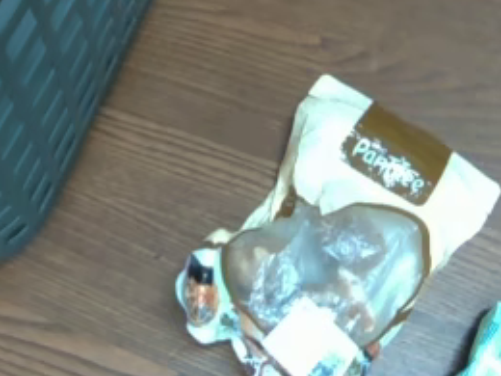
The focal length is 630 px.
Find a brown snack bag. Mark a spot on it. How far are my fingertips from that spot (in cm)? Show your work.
Where the fingertips would meet: at (225, 345), depth ≈ 9.5 cm
Brown snack bag: at (299, 286), depth ≈ 38.9 cm
Forward = object depth - fingertip depth = 38.9 - 9.5 = 29.4 cm
Right of the fingertips ≈ 4.3 cm
Down from the fingertips ≈ 6.7 cm
Straight-line distance = sqrt(forward^2 + right^2 + down^2) = sqrt(29.4^2 + 4.3^2 + 6.7^2) = 30.5 cm
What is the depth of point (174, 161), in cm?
47.2
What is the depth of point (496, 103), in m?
0.493
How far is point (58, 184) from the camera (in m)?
0.417
